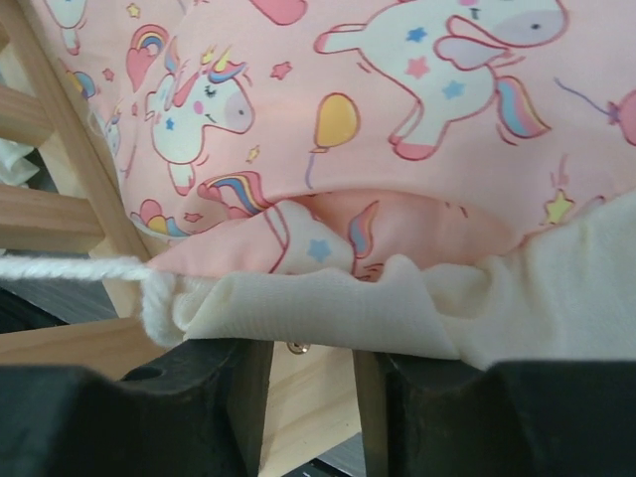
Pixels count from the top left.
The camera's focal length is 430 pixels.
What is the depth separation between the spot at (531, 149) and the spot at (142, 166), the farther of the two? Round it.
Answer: 2 inches
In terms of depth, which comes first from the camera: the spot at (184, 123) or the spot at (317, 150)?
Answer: the spot at (317, 150)
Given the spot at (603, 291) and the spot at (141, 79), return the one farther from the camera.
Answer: the spot at (141, 79)
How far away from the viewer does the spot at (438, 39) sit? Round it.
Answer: 4 inches
